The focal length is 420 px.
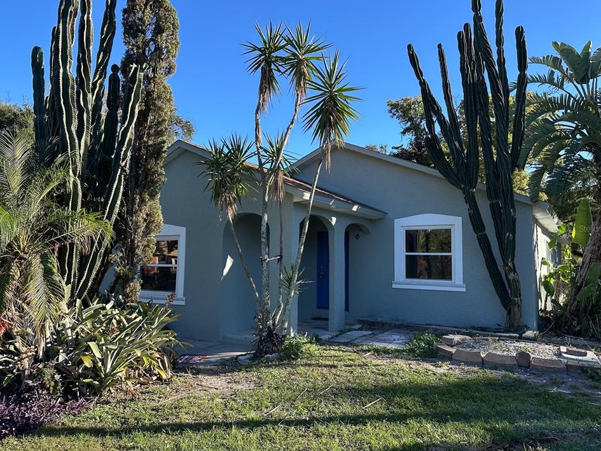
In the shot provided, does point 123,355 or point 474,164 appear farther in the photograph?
point 474,164

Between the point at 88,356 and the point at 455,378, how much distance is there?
5.06 meters

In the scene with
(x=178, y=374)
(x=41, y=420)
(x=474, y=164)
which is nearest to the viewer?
(x=41, y=420)

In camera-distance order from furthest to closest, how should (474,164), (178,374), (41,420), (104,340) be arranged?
(474,164), (178,374), (104,340), (41,420)

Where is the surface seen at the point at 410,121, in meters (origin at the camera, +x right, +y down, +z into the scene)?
(5.63, -5.34, 21.78)

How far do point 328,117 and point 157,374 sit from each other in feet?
16.6

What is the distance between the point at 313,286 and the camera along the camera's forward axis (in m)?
12.4

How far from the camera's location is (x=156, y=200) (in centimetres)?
758

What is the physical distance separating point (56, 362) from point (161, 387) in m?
1.39

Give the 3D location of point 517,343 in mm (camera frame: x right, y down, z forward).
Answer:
(4114, 2235, 8079)

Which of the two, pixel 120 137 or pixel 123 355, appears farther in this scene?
pixel 120 137

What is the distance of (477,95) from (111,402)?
9423mm

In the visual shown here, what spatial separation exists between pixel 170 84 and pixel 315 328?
6454mm

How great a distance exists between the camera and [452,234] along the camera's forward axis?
10.4 metres

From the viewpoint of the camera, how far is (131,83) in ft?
22.3

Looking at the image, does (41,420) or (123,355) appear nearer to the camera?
(41,420)

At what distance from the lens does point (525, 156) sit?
1008cm

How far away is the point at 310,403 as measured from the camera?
507 centimetres

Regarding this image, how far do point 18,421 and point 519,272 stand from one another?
31.5 feet

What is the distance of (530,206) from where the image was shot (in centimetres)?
971

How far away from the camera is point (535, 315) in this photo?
9.53 metres

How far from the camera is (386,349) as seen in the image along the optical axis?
8.03 metres

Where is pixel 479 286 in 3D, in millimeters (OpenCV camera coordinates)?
(4241, 1447, 10064)
